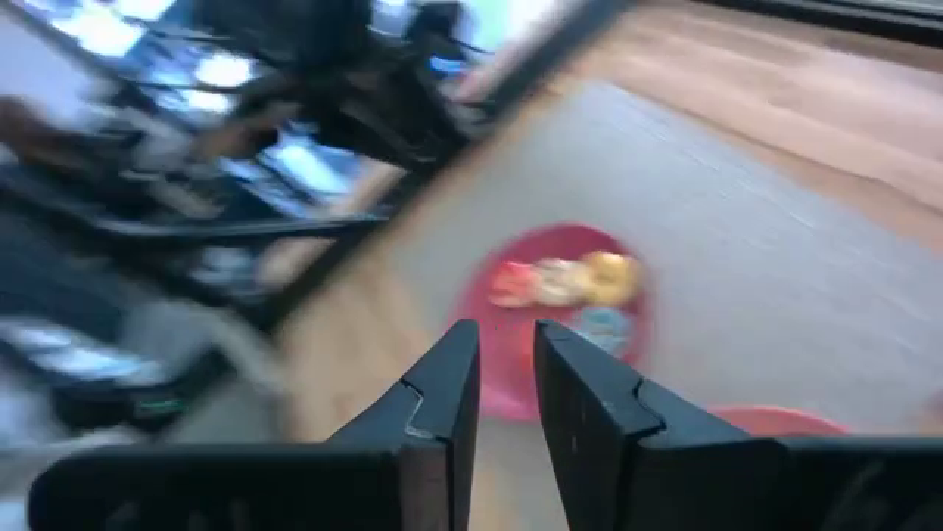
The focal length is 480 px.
measured depth of the small yellow donut seen at (610, 286) ... 0.417 m
the small yellow donut seen at (610, 286) width, estimated ... 0.044 m
